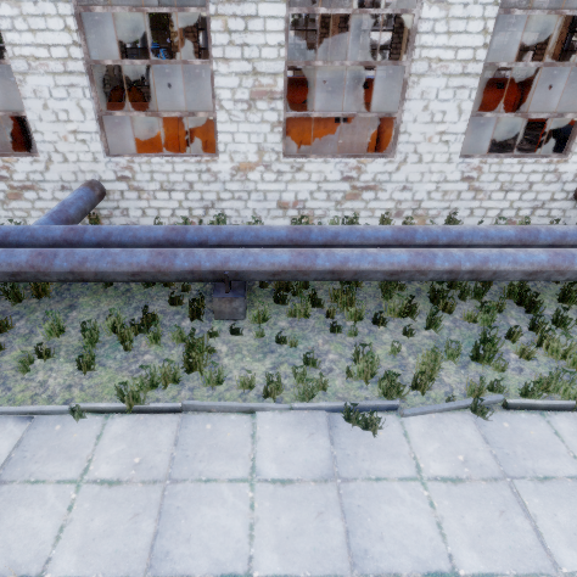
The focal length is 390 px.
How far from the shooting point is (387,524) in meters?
4.14

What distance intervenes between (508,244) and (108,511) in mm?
7906

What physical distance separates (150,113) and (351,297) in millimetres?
6603

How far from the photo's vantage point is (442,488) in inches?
178

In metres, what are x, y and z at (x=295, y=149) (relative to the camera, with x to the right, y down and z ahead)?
(0.18, -4.46, 12.69)

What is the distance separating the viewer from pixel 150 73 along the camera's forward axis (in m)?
25.6

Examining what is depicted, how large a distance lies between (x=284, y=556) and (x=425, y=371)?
307cm

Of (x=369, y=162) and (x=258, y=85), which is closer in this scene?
(x=258, y=85)

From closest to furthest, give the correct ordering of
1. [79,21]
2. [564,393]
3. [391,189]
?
[564,393], [79,21], [391,189]

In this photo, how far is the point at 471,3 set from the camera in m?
8.60

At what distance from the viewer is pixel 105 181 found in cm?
1004

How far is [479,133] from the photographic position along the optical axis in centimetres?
2056

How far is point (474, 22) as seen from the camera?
8.78m

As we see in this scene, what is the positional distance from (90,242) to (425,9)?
844 cm

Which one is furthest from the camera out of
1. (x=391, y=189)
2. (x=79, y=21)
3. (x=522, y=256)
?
(x=391, y=189)

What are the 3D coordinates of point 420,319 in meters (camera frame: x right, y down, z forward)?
(2.43, 0.59, 7.35)

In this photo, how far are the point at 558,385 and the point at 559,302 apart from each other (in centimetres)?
290

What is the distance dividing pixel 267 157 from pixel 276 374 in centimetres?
637

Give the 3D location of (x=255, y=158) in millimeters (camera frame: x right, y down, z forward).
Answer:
(-875, -3278, 9970)

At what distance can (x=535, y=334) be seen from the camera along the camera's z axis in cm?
710

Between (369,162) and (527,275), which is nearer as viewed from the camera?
(527,275)

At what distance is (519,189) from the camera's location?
10824 mm
